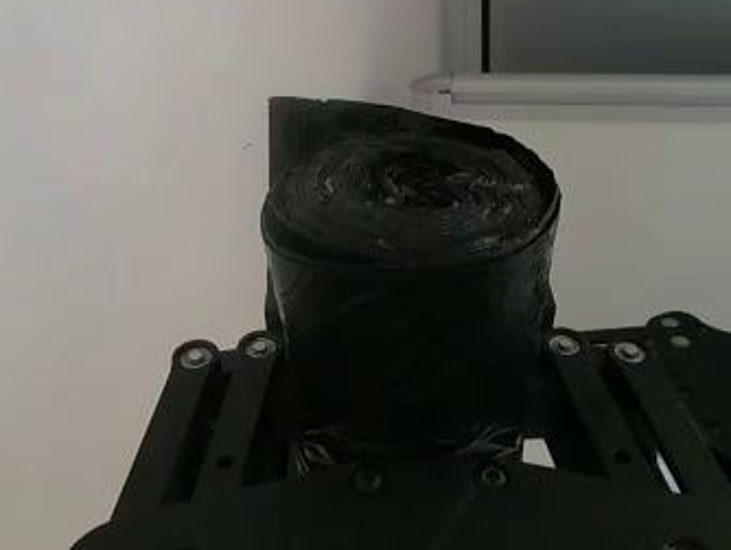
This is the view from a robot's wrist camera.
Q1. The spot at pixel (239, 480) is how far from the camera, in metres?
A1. I'd estimate 0.137 m.

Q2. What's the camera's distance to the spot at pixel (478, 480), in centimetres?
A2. 12.5 cm from the camera.

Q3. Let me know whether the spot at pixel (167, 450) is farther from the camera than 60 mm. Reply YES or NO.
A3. YES.

